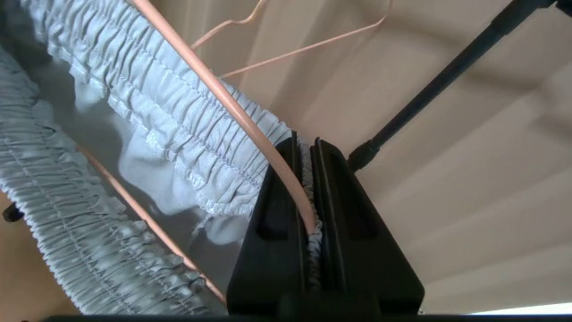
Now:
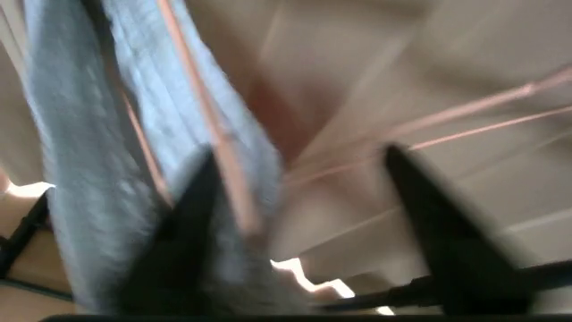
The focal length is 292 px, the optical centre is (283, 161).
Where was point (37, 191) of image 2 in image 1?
hidden
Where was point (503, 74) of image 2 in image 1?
[417, 13]
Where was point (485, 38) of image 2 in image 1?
out of view
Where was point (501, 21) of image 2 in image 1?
out of view
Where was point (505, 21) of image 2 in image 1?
out of view
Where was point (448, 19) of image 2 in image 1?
out of view
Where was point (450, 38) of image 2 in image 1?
out of view
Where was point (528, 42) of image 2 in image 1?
out of view
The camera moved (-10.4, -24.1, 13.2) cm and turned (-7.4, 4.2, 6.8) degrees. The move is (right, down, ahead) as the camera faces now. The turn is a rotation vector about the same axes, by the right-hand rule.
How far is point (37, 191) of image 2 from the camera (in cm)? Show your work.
Same point in image 1: hidden, so can't triangulate
Depth ≈ 88.6 cm
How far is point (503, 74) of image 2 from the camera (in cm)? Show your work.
Same point in image 1: (417, 13)
Lens distortion: small
Without the rotation = (417, 13) rotated by (7.4, -4.2, -6.8) degrees = (380, -47)
Shift in x = 380 - 503 = -123 px
Pixels from centre = 380 - 283 = 97 px
Depth = (focal length × move right - pixels from centre × move ahead) / shift = (292 × (-10.4) - 97 × 13.2) / (-123) = (-3036.8 - 1280.4) / (-123) = -4317.2 / (-123) = 35.1 cm
